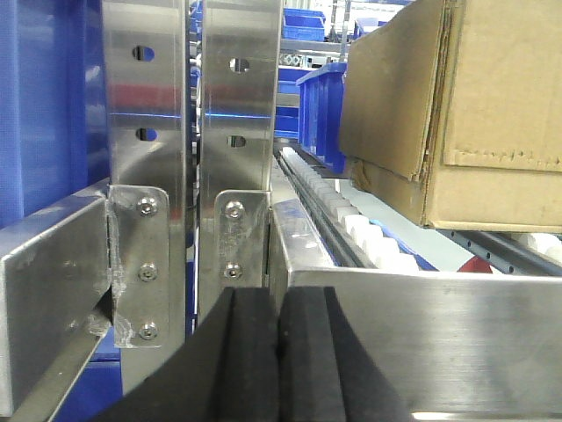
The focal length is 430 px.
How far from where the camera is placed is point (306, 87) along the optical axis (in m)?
0.976

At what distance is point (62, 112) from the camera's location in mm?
288

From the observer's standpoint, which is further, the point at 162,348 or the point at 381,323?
the point at 162,348

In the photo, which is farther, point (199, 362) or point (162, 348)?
point (162, 348)

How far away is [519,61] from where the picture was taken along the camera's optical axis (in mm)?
341

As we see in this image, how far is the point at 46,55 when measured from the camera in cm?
26.1

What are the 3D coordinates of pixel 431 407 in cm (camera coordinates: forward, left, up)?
(18.0, -6.6, -8.9)

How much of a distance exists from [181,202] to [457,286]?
0.167 m

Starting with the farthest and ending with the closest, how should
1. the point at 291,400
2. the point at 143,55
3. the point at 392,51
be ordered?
the point at 392,51 > the point at 143,55 > the point at 291,400

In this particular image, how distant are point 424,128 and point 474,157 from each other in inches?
1.84

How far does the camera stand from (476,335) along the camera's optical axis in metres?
0.180

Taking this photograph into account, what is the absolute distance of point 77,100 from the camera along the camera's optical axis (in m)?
0.305

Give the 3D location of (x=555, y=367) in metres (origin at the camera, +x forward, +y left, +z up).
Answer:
(0.183, -0.119, -0.074)

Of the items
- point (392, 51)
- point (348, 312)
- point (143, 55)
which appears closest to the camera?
point (348, 312)

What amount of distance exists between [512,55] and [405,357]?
273mm

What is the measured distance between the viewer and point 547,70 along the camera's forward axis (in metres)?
0.354

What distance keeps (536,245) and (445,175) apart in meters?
0.152

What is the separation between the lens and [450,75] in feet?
1.135

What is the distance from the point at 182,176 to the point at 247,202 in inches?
1.75

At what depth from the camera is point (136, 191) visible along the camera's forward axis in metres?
0.281

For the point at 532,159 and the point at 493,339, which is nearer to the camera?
the point at 493,339

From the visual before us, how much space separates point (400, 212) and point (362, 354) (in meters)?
0.359

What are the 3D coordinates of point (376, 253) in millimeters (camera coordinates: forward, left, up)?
(411, -99, -58)
